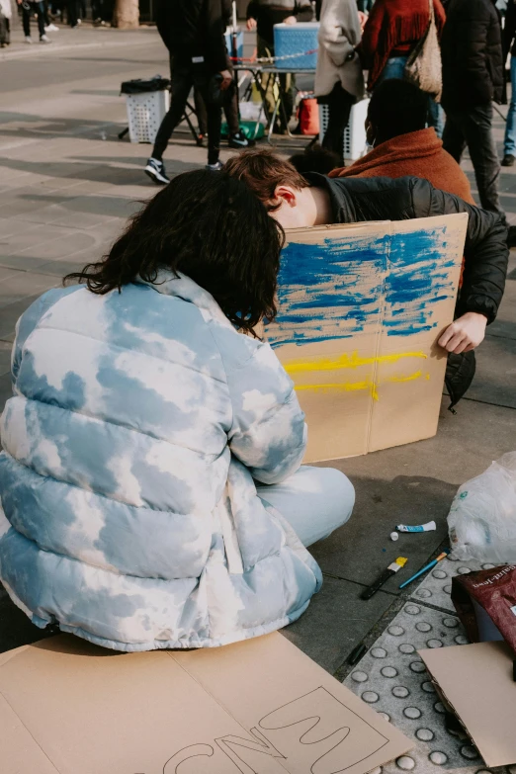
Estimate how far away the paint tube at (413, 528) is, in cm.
258.0
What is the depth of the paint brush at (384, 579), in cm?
237.1
